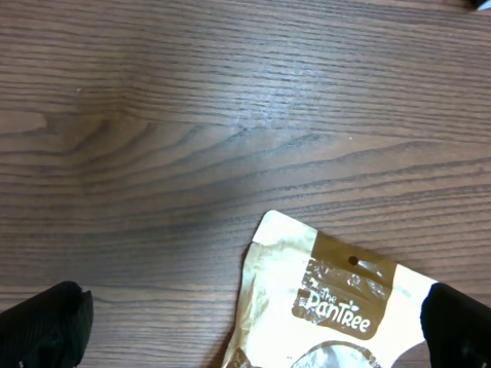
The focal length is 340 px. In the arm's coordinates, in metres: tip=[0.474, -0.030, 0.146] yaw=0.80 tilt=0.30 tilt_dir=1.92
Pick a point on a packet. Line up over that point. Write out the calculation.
Packet: at (329, 307)
Where the gripper would land: (215, 192)
Offset right in the image ≈ 0.081 m
Offset up in the image ≈ -0.082 m
Image right, in the arm's axes = (cos(yaw), sin(yaw)) = (cos(0.80), sin(0.80)) = (0.697, 0.717)
Image up, in the arm's axes = (-sin(yaw), cos(yaw)) = (-0.717, 0.697)
Move = offset right × image right + offset up × image up = 0.081 × (0.697, 0.717) + (-0.082) × (-0.717, 0.697) = (0.115, 0.001) m
Goal = tip + move = (0.474, -0.030) + (0.115, 0.001) = (0.589, -0.029) m
Distance to move = √(0.115² + 0.001²) = 0.115 m
Lined up to begin with (within 0.02 m)? 0.115 ≥ 0.02, so no
